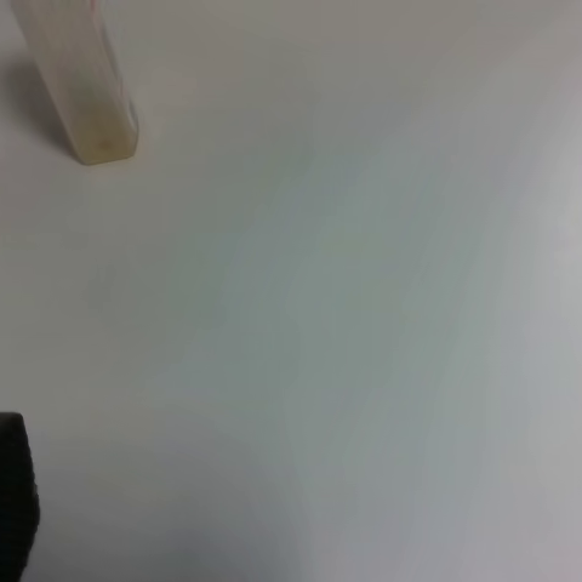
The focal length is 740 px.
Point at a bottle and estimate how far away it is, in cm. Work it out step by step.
Pixel: (76, 85)
Opposite edges: (46, 88), (114, 60)
Size in the image = sqrt((114 - 46)^2 + (88 - 60)^2) = 74 px
Real size ≈ 4.1 cm
Depth = focal length * real size / size in the image = 740 * 4.1 / 74 = 41.0 cm
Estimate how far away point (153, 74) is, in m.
0.527
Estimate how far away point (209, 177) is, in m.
0.473
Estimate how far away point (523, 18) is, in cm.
57.8
